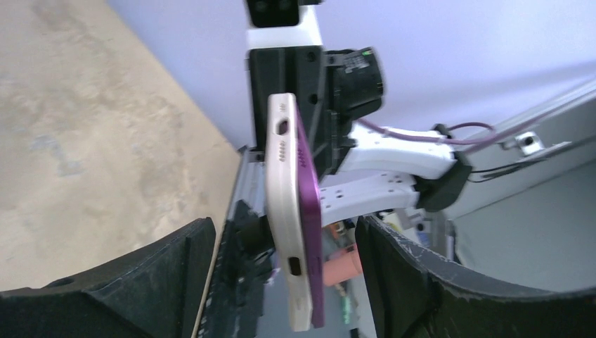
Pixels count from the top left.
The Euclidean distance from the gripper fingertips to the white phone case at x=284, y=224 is 0.031 metres.
